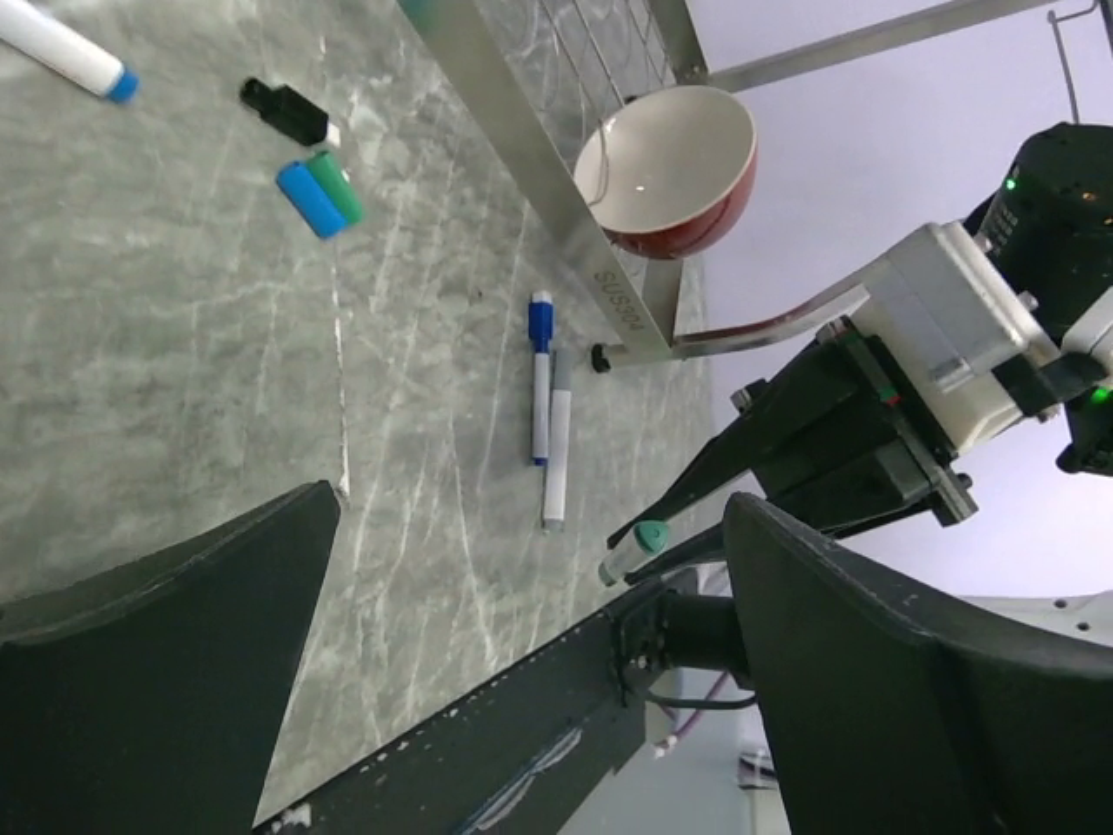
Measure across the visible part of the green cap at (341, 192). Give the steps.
Physical size ≈ 3.1 cm
Endpoints: (315, 153), (359, 219)
Apparent size = √((359 − 315)² + (219 − 153)²) = 79 px
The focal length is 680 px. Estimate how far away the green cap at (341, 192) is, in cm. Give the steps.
Distance from the camera = focal length × physical size ÷ apparent size = 680 × 3.1 ÷ 79 = 26.7 cm
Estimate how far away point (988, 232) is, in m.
0.247
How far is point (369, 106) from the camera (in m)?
0.316
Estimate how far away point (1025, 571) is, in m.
0.712
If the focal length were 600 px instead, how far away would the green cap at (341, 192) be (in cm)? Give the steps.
Distance from the camera = focal length × physical size ÷ apparent size = 600 × 3.1 ÷ 79 = 23.5 cm
